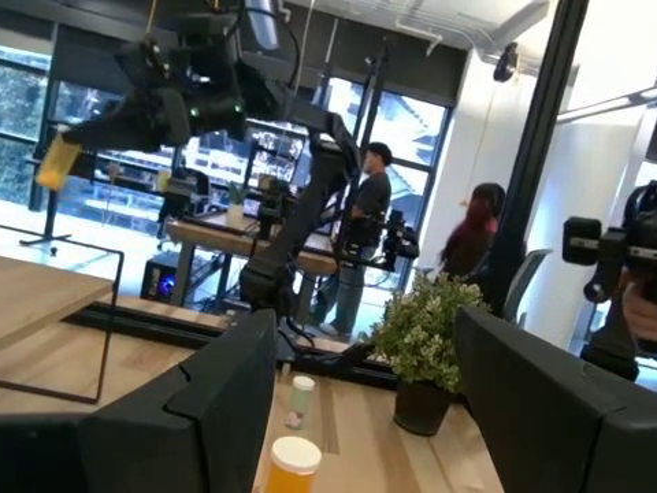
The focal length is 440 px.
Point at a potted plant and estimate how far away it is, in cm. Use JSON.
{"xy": [412, 337], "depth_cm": 55.7}
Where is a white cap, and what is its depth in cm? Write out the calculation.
Location: (297, 456)
Edges: (273, 447), (320, 463)
Size in the image = sqrt((320 - 273)**2 + (463 - 447)**2) = 50 px
Physical size ~ 4.3 cm
Depth = focal length * physical size / size in the image = 440 * 4.3 / 50 = 37.8 cm
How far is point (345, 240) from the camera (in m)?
2.623
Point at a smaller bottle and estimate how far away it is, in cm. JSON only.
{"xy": [303, 384], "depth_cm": 55.7}
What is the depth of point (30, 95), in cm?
381.6
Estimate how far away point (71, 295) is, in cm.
41.6
